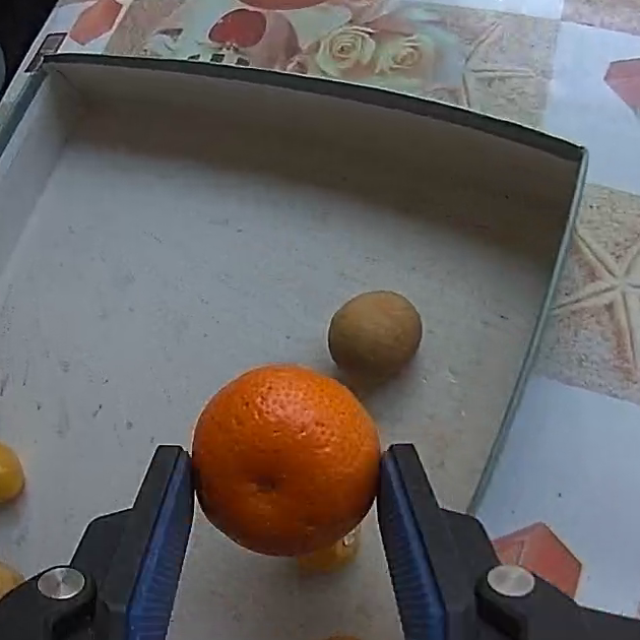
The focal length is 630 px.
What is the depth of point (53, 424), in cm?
21.4
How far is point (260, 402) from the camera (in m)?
0.116
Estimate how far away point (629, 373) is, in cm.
15.6
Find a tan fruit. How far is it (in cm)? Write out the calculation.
Pixel: (374, 335)
Opposite edges: (332, 319), (418, 345)
Size in the image = √((418 - 332)² + (345 - 319)²) = 90 px
Real size ≈ 2.4 cm
Distance from the camera = focal length · real size / size in the image = 630 · 2.4 / 90 = 16.8 cm
